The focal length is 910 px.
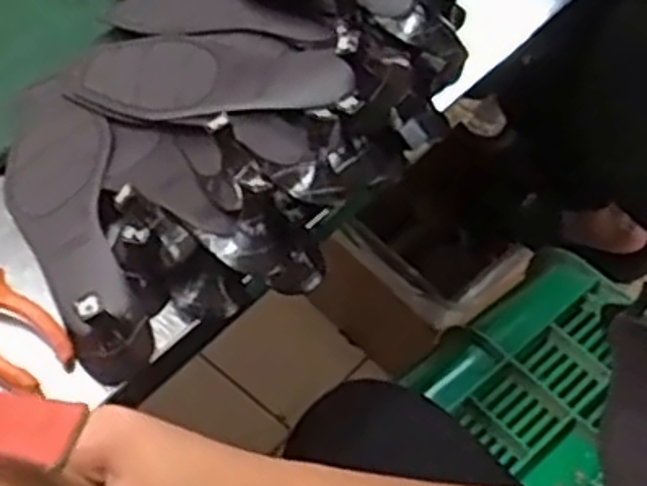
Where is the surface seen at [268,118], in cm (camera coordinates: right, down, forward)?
(-3.9, -8.8, 64.1)

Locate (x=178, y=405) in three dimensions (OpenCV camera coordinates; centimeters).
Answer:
(-22.4, 25.0, 140.1)

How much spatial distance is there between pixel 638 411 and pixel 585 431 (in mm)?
61

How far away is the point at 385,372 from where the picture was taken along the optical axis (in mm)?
1534

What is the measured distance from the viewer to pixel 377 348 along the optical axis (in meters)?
1.536

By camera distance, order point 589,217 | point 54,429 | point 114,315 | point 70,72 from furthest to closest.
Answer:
point 589,217, point 70,72, point 114,315, point 54,429

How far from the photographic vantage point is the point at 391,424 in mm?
713

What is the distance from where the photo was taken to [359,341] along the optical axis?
154.6 cm

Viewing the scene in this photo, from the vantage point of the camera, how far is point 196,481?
0.367 meters

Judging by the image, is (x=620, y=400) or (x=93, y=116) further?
(x=620, y=400)

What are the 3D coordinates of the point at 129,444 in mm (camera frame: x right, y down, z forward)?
(-79, 82, 368)

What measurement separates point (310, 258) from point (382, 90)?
126 mm

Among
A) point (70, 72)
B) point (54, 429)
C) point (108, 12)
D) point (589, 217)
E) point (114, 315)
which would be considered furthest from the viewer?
point (589, 217)

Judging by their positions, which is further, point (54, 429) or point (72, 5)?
point (72, 5)

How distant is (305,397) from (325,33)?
899 mm

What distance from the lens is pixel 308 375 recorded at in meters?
1.506

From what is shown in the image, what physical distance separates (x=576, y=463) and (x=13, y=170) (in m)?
0.534

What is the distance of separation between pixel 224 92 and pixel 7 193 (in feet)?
0.577

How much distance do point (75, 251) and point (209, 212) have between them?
9.6 centimetres

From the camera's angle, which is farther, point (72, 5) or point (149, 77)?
point (72, 5)

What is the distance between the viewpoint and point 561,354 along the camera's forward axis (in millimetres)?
881

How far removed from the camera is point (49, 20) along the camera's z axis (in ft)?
2.694

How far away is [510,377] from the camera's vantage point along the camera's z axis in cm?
86.6
